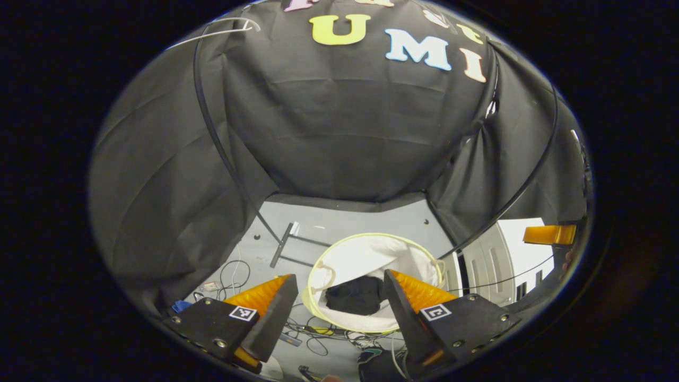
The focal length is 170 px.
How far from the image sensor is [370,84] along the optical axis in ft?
1.945

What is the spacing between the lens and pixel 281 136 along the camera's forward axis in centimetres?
80.2

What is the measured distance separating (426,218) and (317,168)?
30.84 inches

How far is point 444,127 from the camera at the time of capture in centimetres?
66.7

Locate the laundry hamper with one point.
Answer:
(371, 249)

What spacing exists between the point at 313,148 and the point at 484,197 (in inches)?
45.21

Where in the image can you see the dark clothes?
(356, 295)

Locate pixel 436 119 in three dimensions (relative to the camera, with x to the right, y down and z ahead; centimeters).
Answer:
(47.2, -41.4, 65.0)

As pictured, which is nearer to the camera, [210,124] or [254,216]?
[210,124]

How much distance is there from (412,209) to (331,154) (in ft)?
2.182

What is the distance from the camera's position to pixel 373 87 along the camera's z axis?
1.977ft

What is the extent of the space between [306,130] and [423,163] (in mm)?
664

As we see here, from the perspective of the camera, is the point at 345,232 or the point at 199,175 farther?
the point at 345,232

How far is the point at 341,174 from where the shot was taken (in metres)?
0.974

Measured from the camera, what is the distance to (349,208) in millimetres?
1057

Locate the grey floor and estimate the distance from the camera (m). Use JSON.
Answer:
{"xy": [360, 220], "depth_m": 0.999}

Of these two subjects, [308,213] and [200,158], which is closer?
[200,158]

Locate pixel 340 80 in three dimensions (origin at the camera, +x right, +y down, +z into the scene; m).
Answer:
(0.007, -0.575, 0.591)

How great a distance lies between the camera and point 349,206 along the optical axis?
1071 millimetres

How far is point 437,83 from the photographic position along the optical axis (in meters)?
0.510
